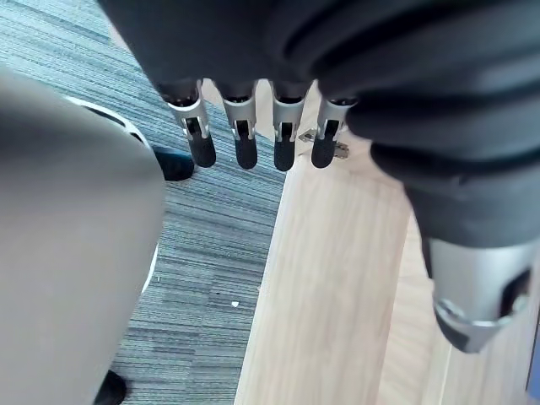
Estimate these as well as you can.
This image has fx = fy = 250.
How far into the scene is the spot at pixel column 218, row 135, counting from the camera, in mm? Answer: ~582 mm
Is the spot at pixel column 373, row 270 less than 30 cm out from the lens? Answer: no
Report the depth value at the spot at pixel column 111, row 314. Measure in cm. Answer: ~12 cm
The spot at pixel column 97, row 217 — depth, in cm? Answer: ~11 cm
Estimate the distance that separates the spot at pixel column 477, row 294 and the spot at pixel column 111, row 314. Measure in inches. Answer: ~6 in
